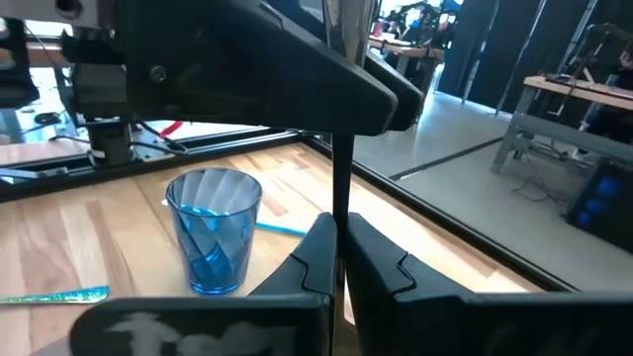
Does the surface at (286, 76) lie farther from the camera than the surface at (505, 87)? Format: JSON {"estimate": false}
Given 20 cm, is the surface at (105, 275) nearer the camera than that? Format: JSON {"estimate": false}
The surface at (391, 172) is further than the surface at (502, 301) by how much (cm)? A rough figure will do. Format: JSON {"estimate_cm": 252}
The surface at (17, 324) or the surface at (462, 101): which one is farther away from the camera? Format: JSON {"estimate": "surface at (462, 101)"}
